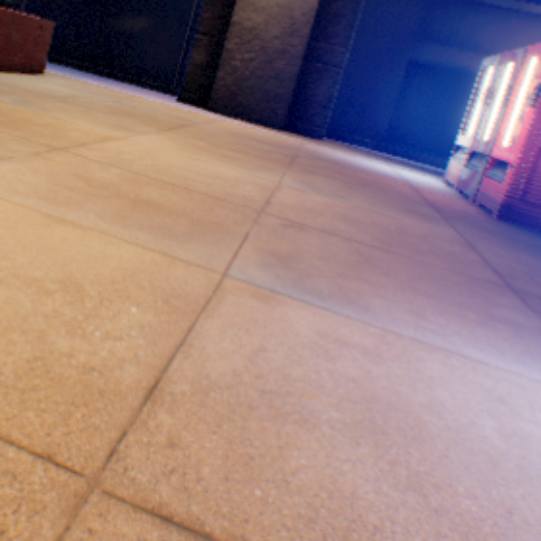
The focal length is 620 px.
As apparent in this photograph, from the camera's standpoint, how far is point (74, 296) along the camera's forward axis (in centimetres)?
196

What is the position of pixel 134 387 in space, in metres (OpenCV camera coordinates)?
(-0.35, 0.29, 1.60)

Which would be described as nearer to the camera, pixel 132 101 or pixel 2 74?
pixel 2 74

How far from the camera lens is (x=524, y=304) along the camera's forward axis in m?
3.83

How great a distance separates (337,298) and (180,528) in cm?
172

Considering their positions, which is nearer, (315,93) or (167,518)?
(167,518)

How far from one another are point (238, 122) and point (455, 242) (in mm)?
6869

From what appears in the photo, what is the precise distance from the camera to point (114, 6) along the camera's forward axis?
24.1 meters

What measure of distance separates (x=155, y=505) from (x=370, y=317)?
5.34 feet

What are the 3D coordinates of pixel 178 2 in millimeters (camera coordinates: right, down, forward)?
(-3407, -10135, 21936)

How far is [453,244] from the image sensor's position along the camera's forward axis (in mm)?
5054

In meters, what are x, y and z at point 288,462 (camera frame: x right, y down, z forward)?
(0.02, 0.42, 1.54)

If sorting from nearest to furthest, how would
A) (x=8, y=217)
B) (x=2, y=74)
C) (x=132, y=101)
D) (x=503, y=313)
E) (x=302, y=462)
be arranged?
(x=302, y=462), (x=8, y=217), (x=503, y=313), (x=2, y=74), (x=132, y=101)

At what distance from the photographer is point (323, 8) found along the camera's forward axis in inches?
456

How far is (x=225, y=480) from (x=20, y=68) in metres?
9.02

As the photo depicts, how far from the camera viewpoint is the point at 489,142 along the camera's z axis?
332 inches

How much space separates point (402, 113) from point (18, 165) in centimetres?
2403

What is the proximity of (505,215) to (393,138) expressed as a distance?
19.3 meters

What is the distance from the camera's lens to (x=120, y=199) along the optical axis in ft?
10.8

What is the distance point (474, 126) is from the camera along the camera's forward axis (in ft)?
31.1

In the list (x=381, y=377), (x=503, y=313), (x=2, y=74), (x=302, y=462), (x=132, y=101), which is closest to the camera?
(x=302, y=462)

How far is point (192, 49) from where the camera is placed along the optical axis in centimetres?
1205

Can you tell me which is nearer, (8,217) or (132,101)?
(8,217)
